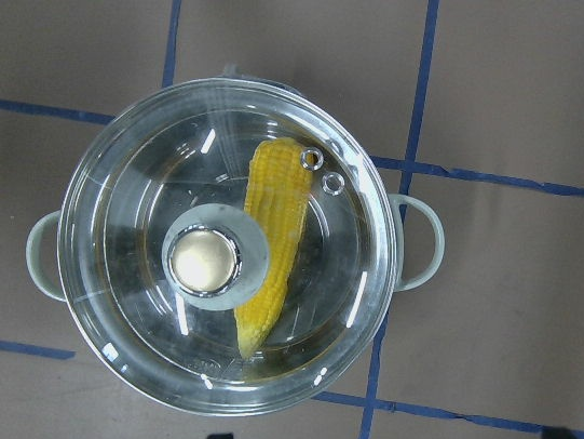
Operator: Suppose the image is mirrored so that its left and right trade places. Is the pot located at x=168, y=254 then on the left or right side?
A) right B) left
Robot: A) right
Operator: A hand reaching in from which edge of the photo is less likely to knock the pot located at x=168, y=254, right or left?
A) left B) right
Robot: B) right
